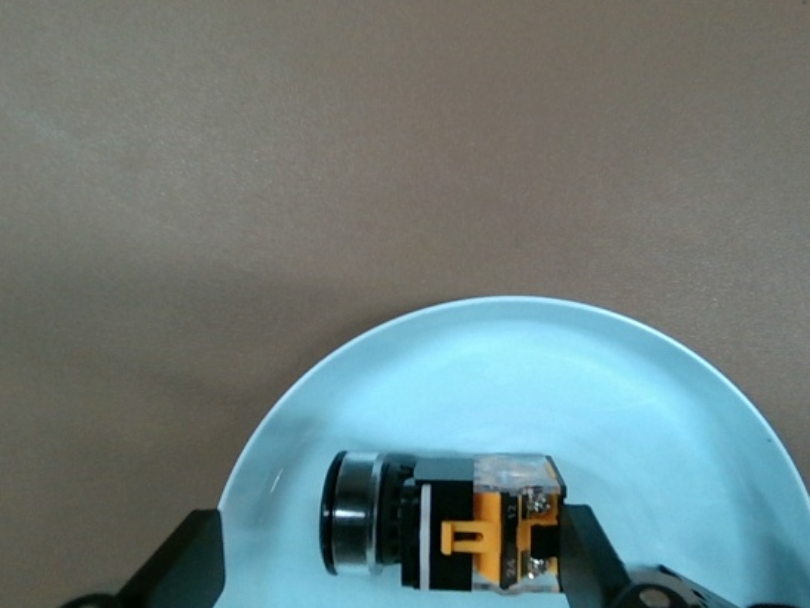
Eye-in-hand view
### How far do the arm's fingertips sit from the orange switch near (450, 531), in cm? Don't use digits.
two centimetres

